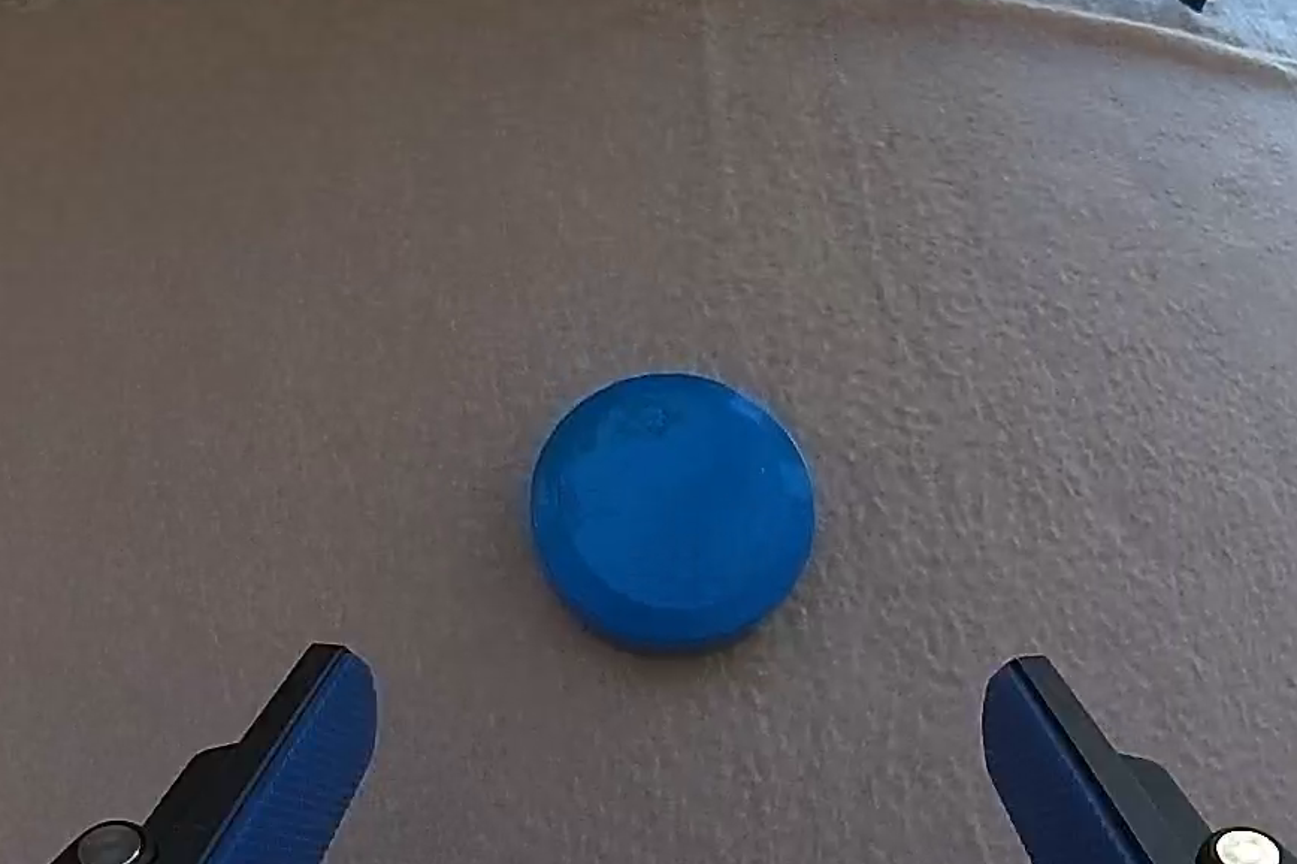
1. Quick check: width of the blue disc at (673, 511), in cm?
5.0 cm
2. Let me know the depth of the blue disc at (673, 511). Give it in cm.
15.6 cm
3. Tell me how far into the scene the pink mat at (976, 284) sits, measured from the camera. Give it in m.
0.201 m
